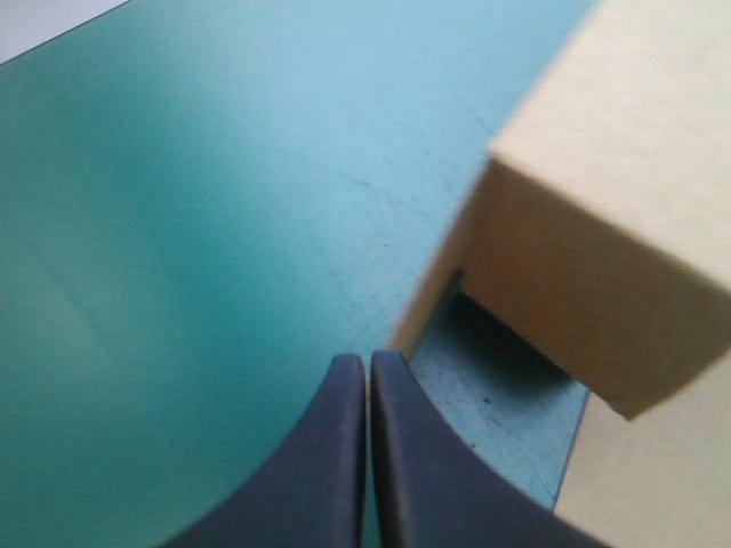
In this image, the depth of point [358, 265] is roughly 39 cm.
The estimated depth of point [191, 478] from the camera is 36 cm.
Of point [78, 457] and point [291, 25], the one nearer the lens is point [78, 457].
The range from the camera to point [491, 336] is 37 cm.
The depth of point [157, 408] is 37 cm.
Point [493, 97] sits 42 cm from the camera.
